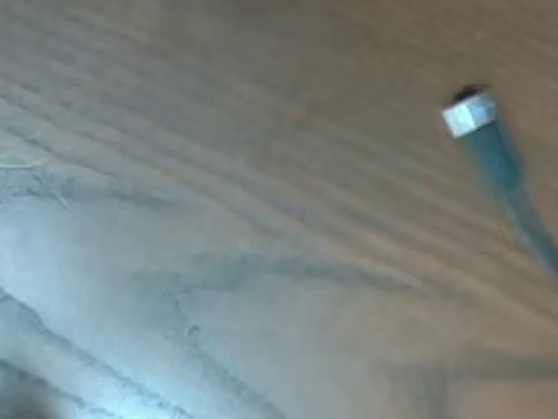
(1) Checking: how far is point [17, 278] from my camera right now?
(A) 52.6 cm
(B) 31.4 cm
Solution: (B)
(2) How far does the camera sit from point [100, 339]?
(A) 103.8 cm
(B) 57.8 cm
(C) 32.2 cm
(D) 186.2 cm
Solution: (C)
(3) If you stretched a string from point [331, 106] straight to point [354, 399], how long would it be?
(A) 11.8 cm
(B) 8.1 cm
Solution: (A)
(4) Work out how far point [153, 417] is from point [100, 339].
(A) 1.9 cm
(B) 3.8 cm
Solution: (B)
(5) does point [354, 399] exceed 20 cm in distance from the camera
(A) No
(B) Yes
Solution: (B)
(6) If I'm looking through this camera, how far away is point [444, 129]?
(A) 32.1 cm
(B) 16.7 cm
(C) 61.7 cm
(D) 8.7 cm
Solution: (A)
